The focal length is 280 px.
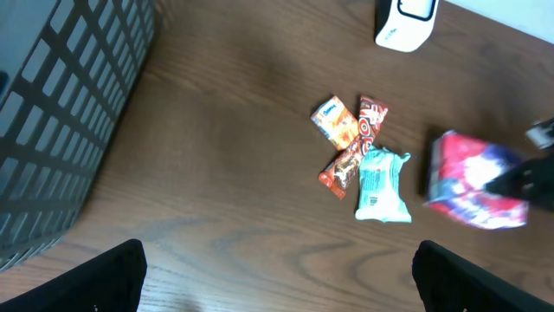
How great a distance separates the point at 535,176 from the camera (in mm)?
371

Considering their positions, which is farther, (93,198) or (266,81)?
(266,81)

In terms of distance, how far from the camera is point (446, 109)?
0.534 meters

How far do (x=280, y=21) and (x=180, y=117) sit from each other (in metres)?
0.238

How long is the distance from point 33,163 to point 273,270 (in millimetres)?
313

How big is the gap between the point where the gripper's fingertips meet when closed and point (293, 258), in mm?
343

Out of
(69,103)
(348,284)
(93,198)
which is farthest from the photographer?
(348,284)

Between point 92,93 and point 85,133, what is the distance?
0.043 m

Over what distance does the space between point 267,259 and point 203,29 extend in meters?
0.369

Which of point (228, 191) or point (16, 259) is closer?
point (16, 259)

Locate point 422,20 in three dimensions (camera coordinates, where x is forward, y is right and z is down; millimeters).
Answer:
(473, 245, -230)

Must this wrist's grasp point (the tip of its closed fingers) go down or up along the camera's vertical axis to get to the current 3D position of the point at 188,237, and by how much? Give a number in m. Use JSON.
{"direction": "down", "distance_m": 0.079}

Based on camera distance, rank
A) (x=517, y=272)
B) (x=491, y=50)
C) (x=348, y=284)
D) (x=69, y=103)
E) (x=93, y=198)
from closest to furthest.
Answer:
(x=69, y=103) → (x=93, y=198) → (x=348, y=284) → (x=517, y=272) → (x=491, y=50)

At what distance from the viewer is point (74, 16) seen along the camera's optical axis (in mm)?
189

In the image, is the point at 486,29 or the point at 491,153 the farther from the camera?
the point at 486,29

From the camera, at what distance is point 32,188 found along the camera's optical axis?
207 mm

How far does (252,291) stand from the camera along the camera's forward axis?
394 millimetres

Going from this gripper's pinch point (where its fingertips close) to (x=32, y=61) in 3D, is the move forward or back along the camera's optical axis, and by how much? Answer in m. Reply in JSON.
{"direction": "forward", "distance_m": 0.068}

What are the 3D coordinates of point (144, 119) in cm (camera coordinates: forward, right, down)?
(40.3, -19.2, -5.3)

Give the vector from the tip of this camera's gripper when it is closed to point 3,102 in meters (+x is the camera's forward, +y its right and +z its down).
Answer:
(0.055, -0.147, -0.063)

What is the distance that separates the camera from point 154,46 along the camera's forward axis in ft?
1.393

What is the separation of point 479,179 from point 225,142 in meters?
0.394

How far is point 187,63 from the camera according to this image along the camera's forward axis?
1.416 feet

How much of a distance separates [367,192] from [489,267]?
27.9 cm

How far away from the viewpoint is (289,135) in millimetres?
450

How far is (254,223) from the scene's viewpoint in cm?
41.3

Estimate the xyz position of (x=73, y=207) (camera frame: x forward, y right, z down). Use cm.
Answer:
(31.7, -23.4, 5.8)
